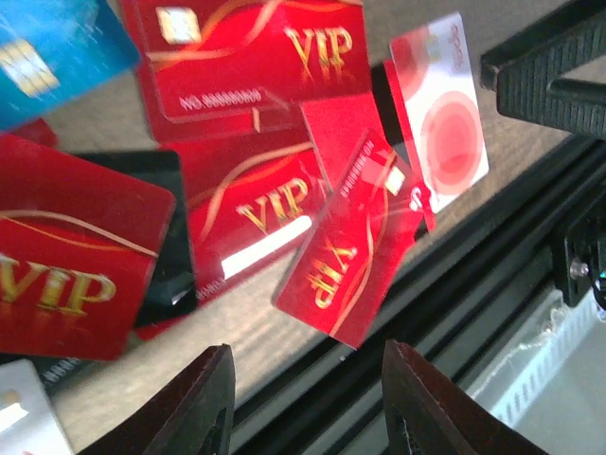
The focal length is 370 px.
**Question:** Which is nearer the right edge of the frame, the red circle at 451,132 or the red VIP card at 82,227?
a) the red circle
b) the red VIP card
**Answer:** a) the red circle

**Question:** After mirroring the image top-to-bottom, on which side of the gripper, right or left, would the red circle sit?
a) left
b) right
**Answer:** b) right

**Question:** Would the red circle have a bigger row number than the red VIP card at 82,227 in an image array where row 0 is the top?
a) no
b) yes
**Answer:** a) no

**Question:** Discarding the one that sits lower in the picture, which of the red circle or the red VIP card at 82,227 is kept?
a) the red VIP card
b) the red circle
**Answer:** b) the red circle

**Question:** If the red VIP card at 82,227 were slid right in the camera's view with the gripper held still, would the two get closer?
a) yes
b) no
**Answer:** a) yes

